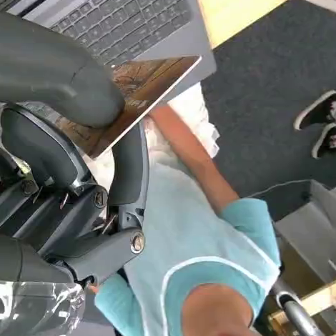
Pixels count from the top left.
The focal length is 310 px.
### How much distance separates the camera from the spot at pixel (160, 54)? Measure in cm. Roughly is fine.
47 cm

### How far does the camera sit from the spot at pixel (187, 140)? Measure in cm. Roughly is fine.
81 cm

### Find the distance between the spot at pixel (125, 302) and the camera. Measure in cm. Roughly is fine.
69 cm

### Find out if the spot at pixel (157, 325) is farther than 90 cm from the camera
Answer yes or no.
no

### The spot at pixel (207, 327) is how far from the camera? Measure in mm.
580 mm

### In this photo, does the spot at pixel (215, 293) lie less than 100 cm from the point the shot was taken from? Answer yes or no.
yes

